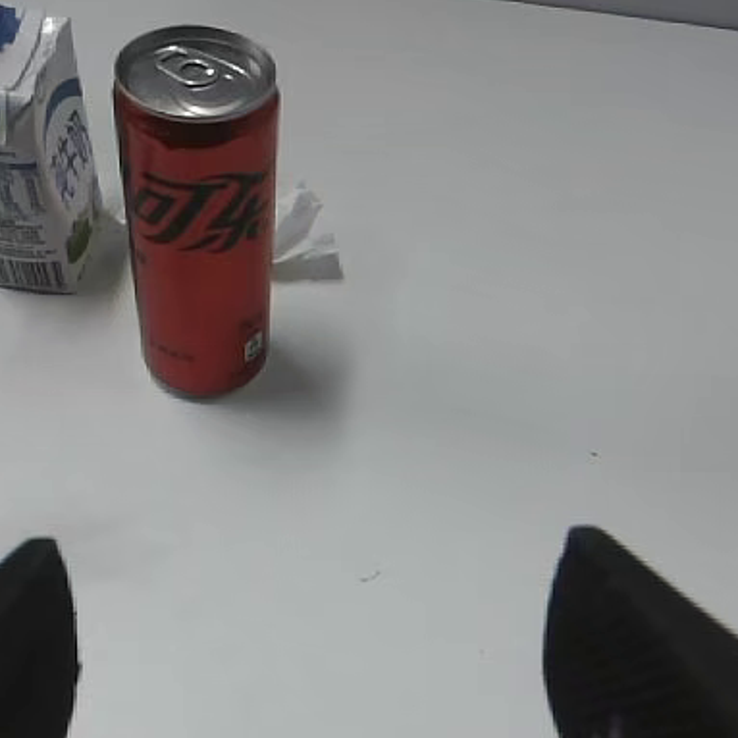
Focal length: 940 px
Operator: Checking: how far is the cola from my camera right now? In centimetres, please. Number only.
Robot: 32.9
Operator: Do you know how wide the cola is? In centimetres, please. Number only.
Robot: 5.4
Operator: what is distance of the nearby carton to the camera
In centimetres, please. Number only.
Robot: 37.7
Operator: The length of the cola is what? In centimetres, please. Number only.
Robot: 15.0
